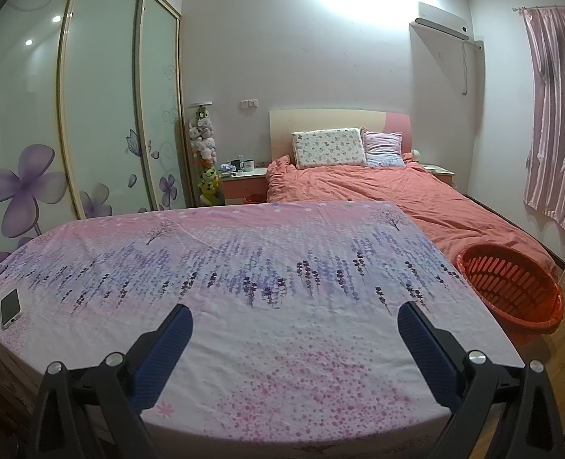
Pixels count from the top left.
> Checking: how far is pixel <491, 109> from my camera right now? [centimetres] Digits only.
198.4
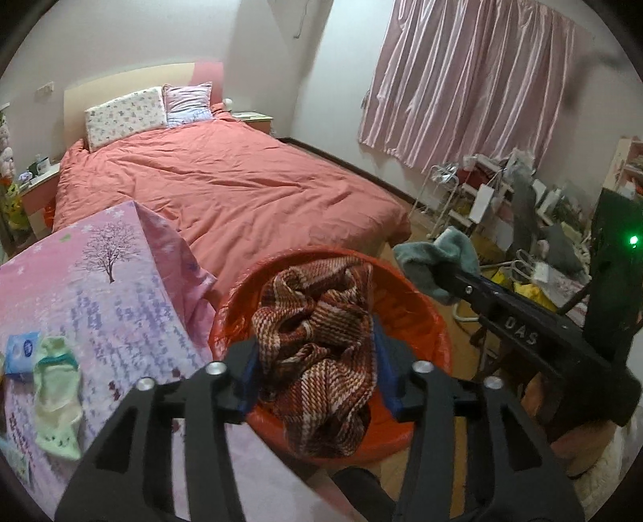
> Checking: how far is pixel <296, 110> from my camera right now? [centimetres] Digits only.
270.7
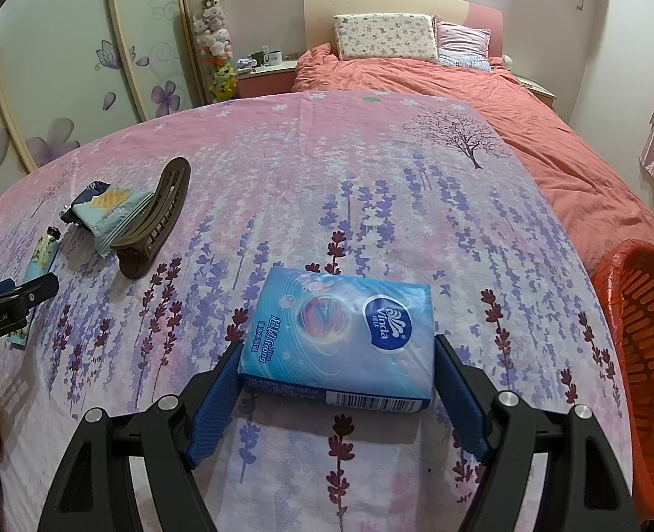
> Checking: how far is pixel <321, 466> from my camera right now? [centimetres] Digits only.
9.4
